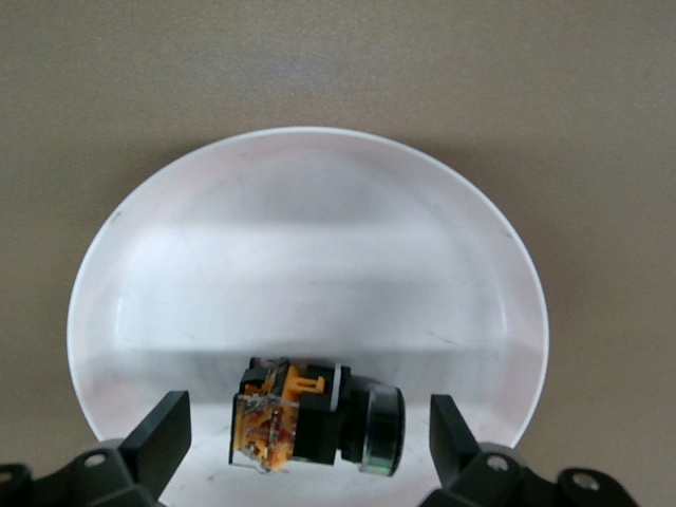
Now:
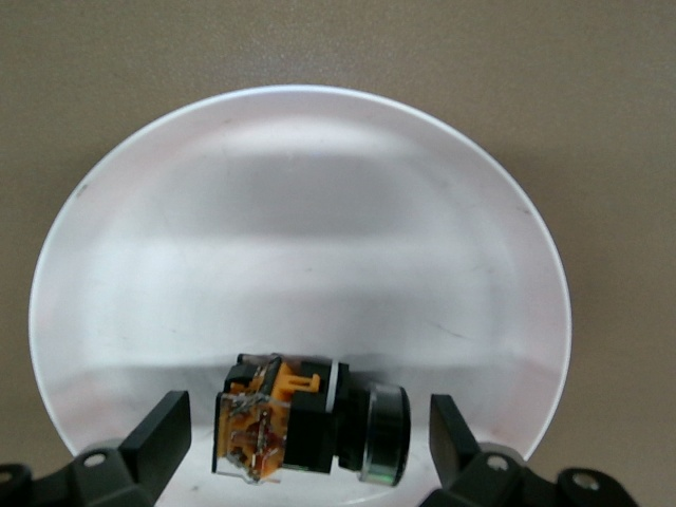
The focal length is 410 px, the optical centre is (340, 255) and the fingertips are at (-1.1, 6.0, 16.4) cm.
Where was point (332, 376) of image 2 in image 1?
[335, 379]
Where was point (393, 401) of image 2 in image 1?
[390, 401]
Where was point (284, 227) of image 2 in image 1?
[291, 242]
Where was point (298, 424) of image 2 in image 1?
[305, 422]
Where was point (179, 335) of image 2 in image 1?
[196, 337]
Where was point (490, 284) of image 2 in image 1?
[477, 297]
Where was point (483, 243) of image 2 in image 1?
[471, 260]
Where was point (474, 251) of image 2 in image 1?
[463, 267]
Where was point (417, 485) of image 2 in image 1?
[412, 475]
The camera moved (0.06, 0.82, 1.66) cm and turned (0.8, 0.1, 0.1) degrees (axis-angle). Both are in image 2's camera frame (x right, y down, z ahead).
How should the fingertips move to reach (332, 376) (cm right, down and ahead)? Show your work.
Match in image 1: (335, 379)
Lens distortion: small
Corrected for the turn = (335, 379) rotated by (-0.8, -0.1, -0.1) degrees = (334, 385)
Parallax in y = 385 - 376 = 9 px, too small to triangulate
Depth by eye ~ 14.8 cm
Right of the camera = (x - centre x) * depth / focal length = (332 - 340) * 14.8 / 410 = -0.3 cm
Down from the camera = (y - centre y) * depth / focal length = (376 - 255) * 14.8 / 410 = 4.4 cm
From the fingertips = (right, down, depth) - fingertips = (-0.3, 4.4, 14.8) - (-1.1, 6.0, 16.4) = (0.8, -1.6, -1.6) cm
Between the fingers? maybe
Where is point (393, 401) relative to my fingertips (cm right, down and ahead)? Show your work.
Match in image 1: (390, 401)
Lens distortion: small
Corrected for the turn = (390, 401) rotated by (-0.8, -0.1, -0.1) degrees = (390, 407)
Parallax in y = 407 - 401 = 6 px, too small to triangulate
Depth by eye ~ 14.5 cm
Right of the camera = (x - centre x) * depth / focal length = (393 - 340) * 14.5 / 410 = 1.9 cm
Down from the camera = (y - centre y) * depth / focal length = (401 - 255) * 14.5 / 410 = 5.2 cm
From the fingertips = (right, down, depth) - fingertips = (1.9, 5.2, 14.5) - (-1.1, 6.0, 16.4) = (3.0, -0.8, -1.9) cm
Between the fingers? maybe
